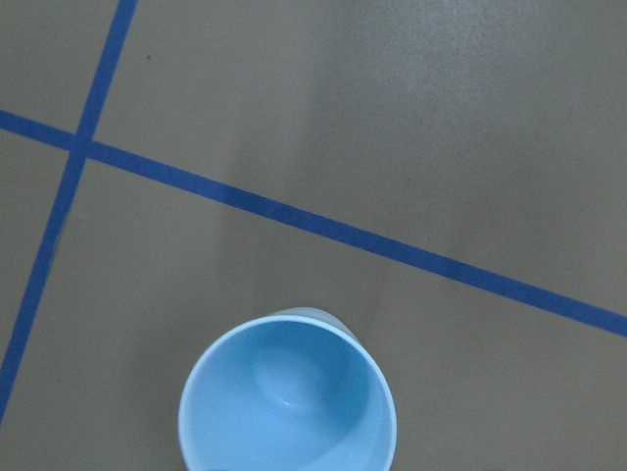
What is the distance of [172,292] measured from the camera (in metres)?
0.24

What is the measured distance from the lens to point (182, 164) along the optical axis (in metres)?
0.23

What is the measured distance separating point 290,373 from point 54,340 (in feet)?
0.42

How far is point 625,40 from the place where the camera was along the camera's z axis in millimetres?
220

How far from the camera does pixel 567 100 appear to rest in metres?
0.22

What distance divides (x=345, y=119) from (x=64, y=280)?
0.562ft

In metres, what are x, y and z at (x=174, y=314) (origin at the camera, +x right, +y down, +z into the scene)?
(-0.073, 0.042, 0.238)

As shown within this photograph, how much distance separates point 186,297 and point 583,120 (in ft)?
0.72

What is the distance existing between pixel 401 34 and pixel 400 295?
0.431 feet

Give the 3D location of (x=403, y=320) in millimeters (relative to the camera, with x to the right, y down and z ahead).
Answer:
(46, 44, 231)

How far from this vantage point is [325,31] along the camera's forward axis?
8.99 inches

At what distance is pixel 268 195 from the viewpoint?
0.765 ft

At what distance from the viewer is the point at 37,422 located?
24.5 centimetres

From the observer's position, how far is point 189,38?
23.3 cm

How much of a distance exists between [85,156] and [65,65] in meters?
0.05

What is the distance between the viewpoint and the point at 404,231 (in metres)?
0.23

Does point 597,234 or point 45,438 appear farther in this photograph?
point 45,438

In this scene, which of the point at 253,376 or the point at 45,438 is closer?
the point at 253,376

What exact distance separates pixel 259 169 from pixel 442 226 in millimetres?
98

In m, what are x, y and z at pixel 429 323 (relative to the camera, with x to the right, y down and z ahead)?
(0.059, 0.046, 0.231)
